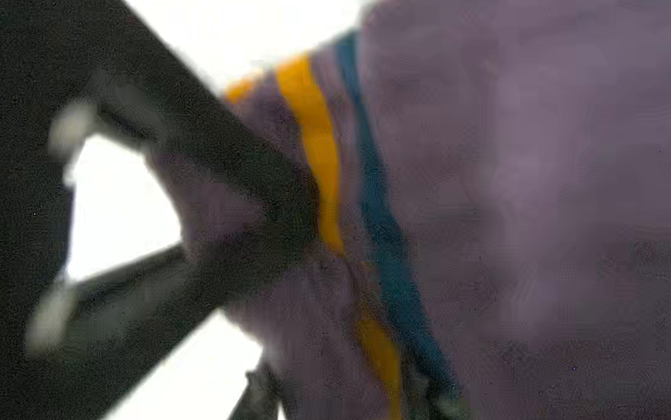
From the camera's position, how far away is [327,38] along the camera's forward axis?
105mm

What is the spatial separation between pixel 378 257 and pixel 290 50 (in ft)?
0.19

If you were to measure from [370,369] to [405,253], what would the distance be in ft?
0.09

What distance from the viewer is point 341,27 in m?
0.10

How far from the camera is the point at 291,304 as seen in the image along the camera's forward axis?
10.3 cm

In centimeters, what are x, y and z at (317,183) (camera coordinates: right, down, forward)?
(-0.5, -0.7, 11.0)

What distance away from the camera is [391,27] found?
0.09 metres

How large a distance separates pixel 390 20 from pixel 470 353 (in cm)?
7.5

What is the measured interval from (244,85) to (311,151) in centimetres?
2.8

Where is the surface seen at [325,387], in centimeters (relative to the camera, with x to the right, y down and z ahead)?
(-0.2, 3.8, 10.2)

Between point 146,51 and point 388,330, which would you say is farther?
point 388,330

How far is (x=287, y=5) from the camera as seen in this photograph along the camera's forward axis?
0.11 m

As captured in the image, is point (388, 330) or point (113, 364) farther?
point (388, 330)

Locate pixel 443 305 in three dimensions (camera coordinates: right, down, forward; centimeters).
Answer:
(2.5, 2.0, 10.0)

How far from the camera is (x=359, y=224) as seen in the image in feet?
0.35

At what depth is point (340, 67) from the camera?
10.2 cm

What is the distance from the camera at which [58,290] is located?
49 millimetres

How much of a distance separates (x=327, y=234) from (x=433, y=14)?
5.8 cm

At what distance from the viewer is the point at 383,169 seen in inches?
4.00
